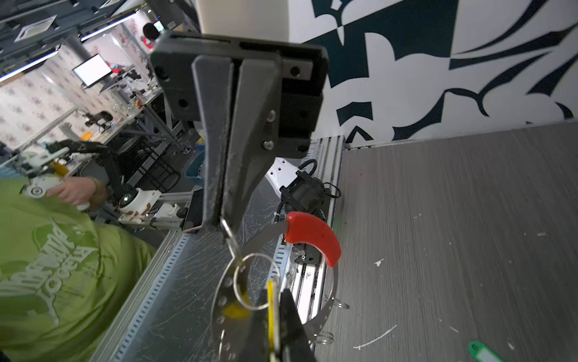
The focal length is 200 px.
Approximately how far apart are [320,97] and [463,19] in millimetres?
506

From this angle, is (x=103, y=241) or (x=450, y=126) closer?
(x=450, y=126)

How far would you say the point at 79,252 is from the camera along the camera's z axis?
2.205 feet

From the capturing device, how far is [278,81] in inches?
4.02

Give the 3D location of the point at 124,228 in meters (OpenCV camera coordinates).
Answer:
(-0.716, 0.201, 0.964)

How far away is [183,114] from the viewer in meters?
0.138

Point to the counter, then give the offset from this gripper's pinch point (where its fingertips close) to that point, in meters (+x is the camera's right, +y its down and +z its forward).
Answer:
(453, 204), offset (0.358, -0.010, 0.310)

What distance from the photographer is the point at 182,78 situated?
0.115 metres

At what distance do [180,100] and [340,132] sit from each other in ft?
2.018

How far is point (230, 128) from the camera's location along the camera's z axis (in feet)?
0.316

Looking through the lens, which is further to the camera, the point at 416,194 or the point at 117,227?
the point at 117,227

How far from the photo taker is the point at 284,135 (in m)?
0.145

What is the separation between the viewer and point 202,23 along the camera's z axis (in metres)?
0.116

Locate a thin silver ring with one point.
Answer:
[231,240]

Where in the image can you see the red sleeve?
(312, 239)

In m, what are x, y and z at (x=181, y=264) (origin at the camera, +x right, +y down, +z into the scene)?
(-0.284, 0.231, 0.611)

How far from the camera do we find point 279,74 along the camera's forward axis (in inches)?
4.04

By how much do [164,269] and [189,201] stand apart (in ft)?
0.785

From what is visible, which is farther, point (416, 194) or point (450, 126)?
point (450, 126)

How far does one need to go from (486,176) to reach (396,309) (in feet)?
1.039
